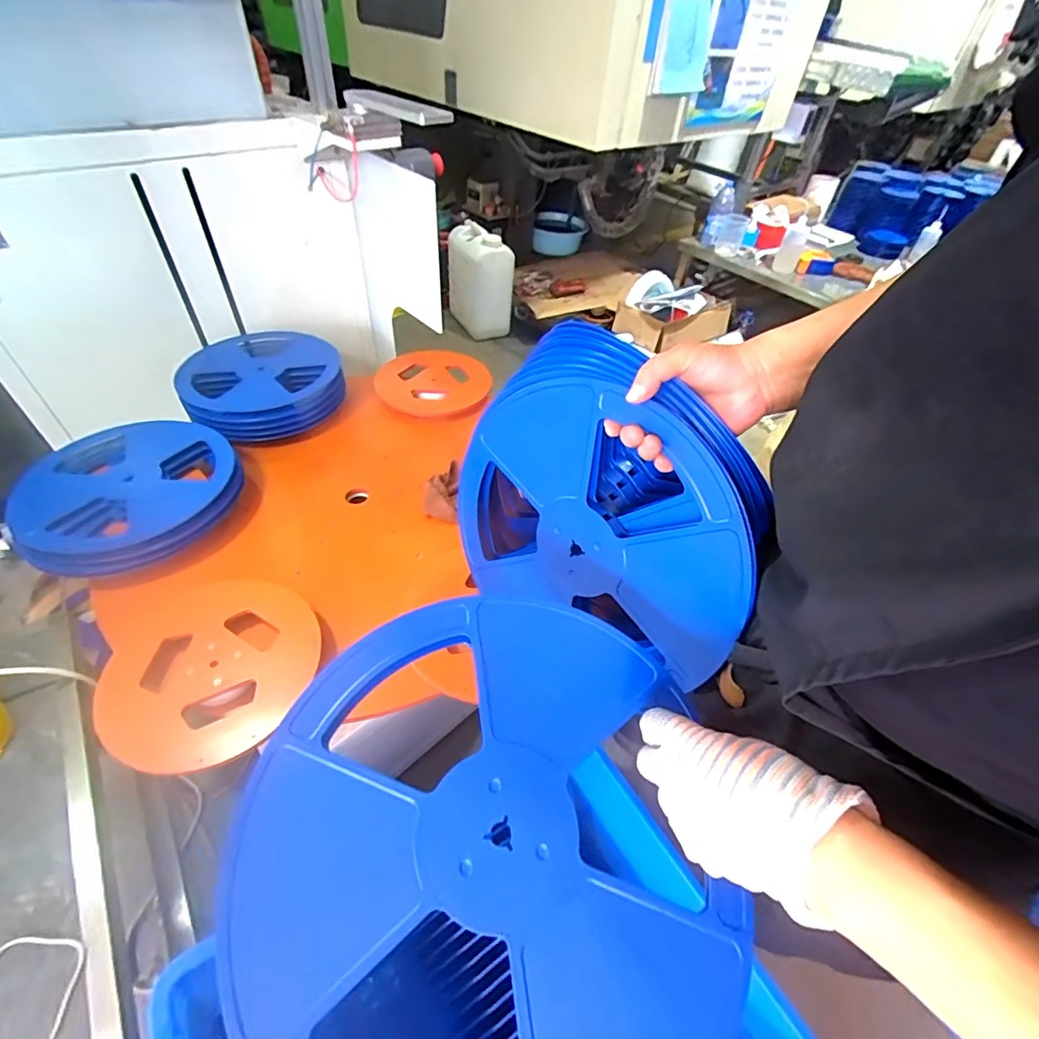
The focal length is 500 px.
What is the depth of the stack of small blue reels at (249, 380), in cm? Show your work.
Edge pixels: (178, 399), (343, 369)
Physical size ≈ 36.8 cm
Size in pixels = sqrt((343 - 178)^2 + (399 - 369)^2) = 168 px
Depth = focal length * physical size / size in pixels = 500 * 36.8 / 168 = 109.5 cm
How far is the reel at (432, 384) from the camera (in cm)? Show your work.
Edge pixels: (372, 384), (492, 384)
Physical size ≈ 27.6 cm
Size in pixels = 492 - 372 = 120 px
Depth = focal length * physical size / size in pixels = 500 * 27.6 / 120 = 115.0 cm
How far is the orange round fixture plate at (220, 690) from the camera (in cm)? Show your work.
Edge pixels: (98, 677), (313, 677)
Physical size ≈ 29.7 cm
Size in pixels = 313 - 98 = 215 px
Depth = focal length * physical size / size in pixels = 500 * 29.7 / 215 = 69.1 cm
